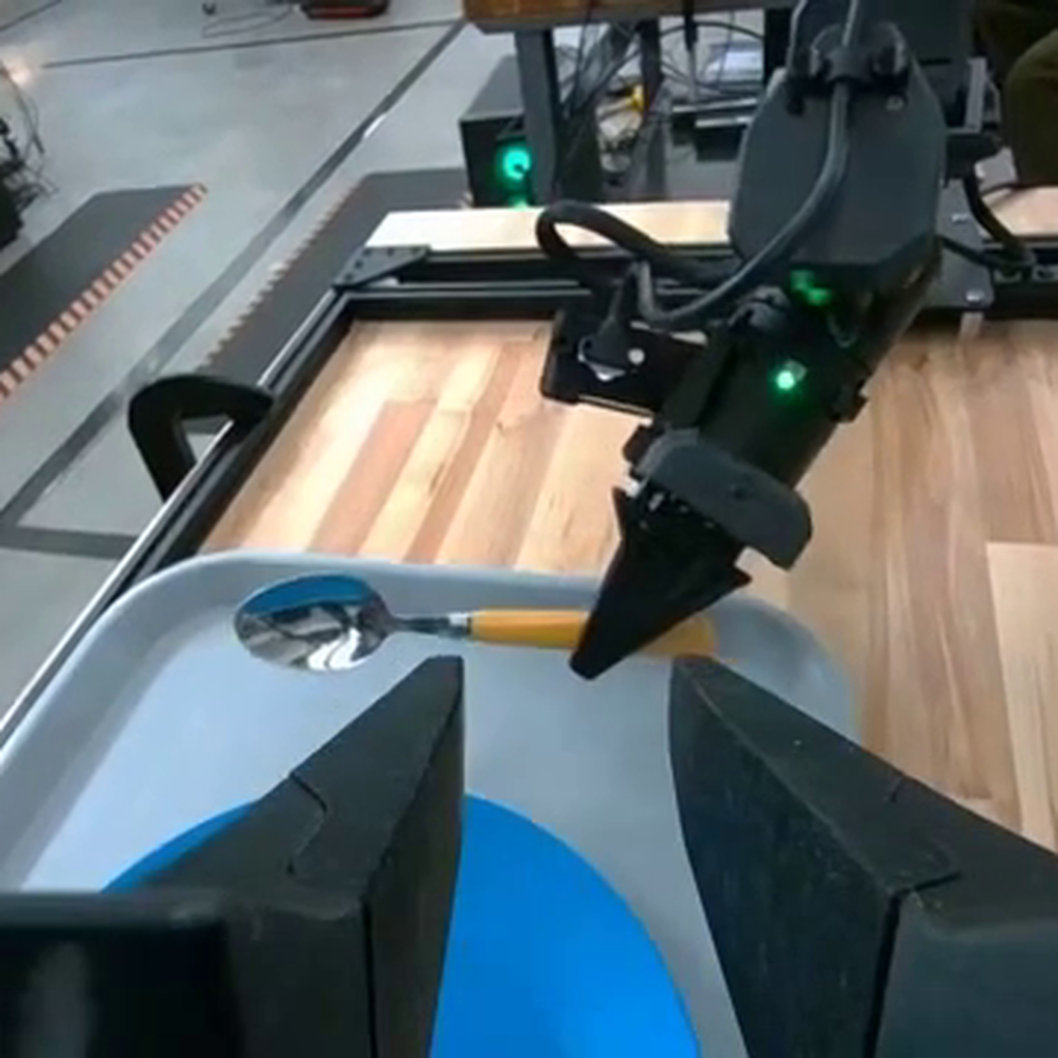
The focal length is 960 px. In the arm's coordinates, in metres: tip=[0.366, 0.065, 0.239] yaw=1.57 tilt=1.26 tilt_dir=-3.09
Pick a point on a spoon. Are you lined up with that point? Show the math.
Spoon: at (318, 621)
Spot straight below the gripper: below the image
Offset right in the image ≈ -0.138 m
Offset up in the image ≈ 0.277 m
Image right, in the arm's axes = (cos(yaw), sin(yaw)) = (cos(1.57), sin(1.57)) = (0.001, 1.000)
Image up, in the arm's axes = (-sin(yaw), cos(yaw)) = (-1.000, 0.001)
Move = offset right × image right + offset up × image up = -0.138 × (0.001, 1.000) + 0.277 × (-1.000, 0.001) = (-0.277, -0.138) m
Goal = tip + move = (0.366, 0.065) + (-0.277, -0.138) = (0.089, -0.073) m
Length of the move = √((-0.277)² + (-0.138)²) = 0.309 m
Lined up (within 0.02 m)? 0.309 ≥ 0.02, so no
